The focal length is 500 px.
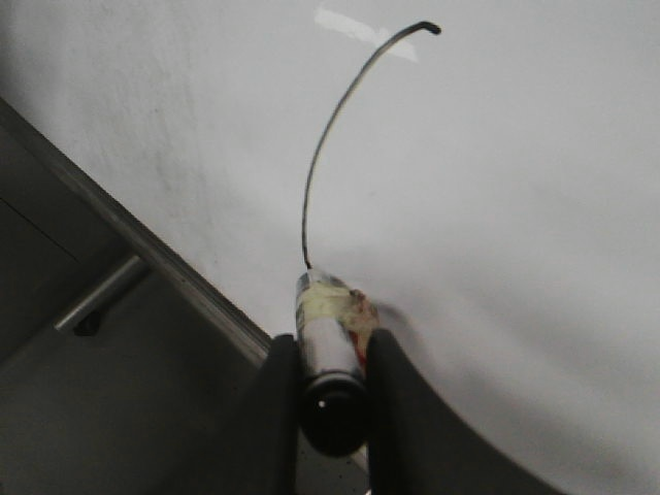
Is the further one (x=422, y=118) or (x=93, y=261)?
(x=93, y=261)

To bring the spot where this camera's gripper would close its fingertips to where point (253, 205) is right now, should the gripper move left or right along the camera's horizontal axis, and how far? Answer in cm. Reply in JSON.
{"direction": "left", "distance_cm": 4.2}

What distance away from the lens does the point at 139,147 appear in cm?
31.0

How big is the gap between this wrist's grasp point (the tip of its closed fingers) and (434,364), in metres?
0.097

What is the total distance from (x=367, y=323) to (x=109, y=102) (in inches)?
10.62

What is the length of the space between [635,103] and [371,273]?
113 mm

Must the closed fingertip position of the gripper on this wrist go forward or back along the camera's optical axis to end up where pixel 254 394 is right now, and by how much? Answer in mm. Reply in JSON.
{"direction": "back", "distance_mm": 30}

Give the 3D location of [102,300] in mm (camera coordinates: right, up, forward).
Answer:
(-632, -174, 1387)

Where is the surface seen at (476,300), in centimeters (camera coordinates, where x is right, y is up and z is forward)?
(5.2, -2.3, 18.6)

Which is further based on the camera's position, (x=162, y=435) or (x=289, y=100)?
(x=162, y=435)

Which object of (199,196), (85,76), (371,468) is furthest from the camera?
(85,76)

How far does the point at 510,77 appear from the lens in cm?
16.3

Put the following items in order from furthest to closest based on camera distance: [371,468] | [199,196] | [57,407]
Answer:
1. [57,407]
2. [199,196]
3. [371,468]

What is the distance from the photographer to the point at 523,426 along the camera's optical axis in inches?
7.29

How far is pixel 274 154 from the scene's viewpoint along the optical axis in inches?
9.36

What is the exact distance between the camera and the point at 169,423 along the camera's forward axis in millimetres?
1243

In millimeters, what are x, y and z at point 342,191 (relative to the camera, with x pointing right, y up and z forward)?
(4, 19, 216)

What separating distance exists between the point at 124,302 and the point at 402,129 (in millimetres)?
1386

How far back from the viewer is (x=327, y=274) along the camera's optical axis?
225 mm

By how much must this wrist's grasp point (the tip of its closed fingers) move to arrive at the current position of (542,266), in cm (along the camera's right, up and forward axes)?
(6.8, 2.2, 5.1)

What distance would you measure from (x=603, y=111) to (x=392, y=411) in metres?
0.116

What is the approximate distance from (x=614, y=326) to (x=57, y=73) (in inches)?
14.86

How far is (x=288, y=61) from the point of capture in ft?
0.728

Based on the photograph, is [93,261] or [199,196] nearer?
[199,196]

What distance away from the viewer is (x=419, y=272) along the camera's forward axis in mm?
199

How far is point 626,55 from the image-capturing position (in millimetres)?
142

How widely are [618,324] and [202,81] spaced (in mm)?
215
